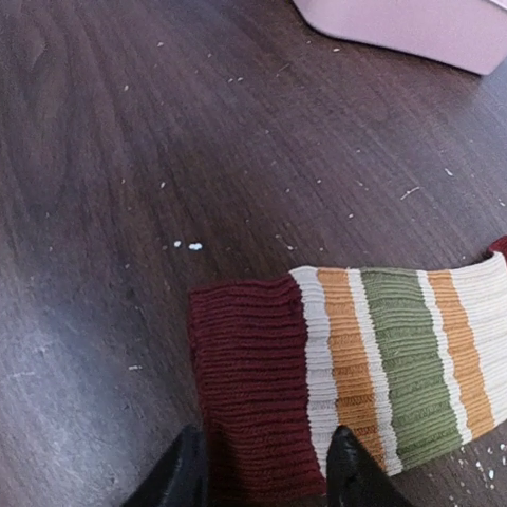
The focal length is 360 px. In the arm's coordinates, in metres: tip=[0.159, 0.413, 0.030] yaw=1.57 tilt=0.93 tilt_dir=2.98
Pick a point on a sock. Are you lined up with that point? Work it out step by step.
Sock: pixel (419, 359)
Spot straight below the gripper: (257, 441)
Error right in the image: about 0.069 m
Error up in the image: about 0.028 m
Image right, in the arm's axes = (cos(yaw), sin(yaw)) = (cos(1.57), sin(1.57)) = (0.001, 1.000)
Image up, in the arm's axes = (-sin(yaw), cos(yaw)) = (-1.000, 0.001)
Move = error right * image right + error up * image up = 0.069 * (0.001, 1.000) + 0.028 * (-1.000, 0.001) = (-0.028, 0.069) m
Goal = tip + move = (0.159, 0.413) + (-0.028, 0.069) = (0.131, 0.482) m
Length of the move = sqrt((-0.028)^2 + 0.069^2) = 0.074 m
Lined up (within 0.02 m)? 0.074 >= 0.02, so no
